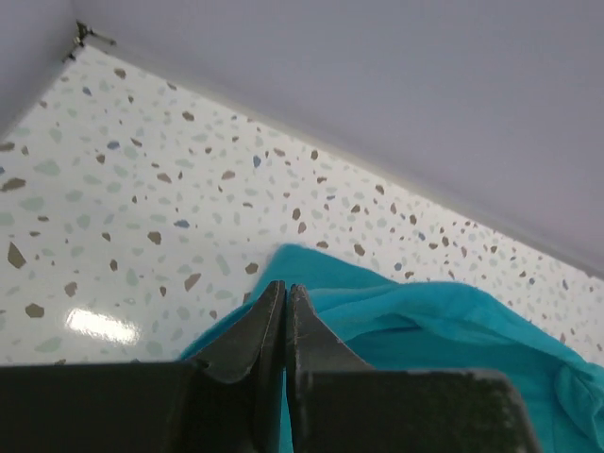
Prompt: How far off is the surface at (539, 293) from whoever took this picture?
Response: Roughly 679 millimetres

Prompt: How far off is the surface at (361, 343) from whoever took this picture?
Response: Roughly 505 millimetres

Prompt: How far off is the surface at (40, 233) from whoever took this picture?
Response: Roughly 425 millimetres

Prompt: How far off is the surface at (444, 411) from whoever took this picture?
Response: Roughly 31 millimetres

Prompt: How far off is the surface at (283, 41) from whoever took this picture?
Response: Roughly 501 millimetres

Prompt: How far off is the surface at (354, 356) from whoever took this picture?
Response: Roughly 76 millimetres

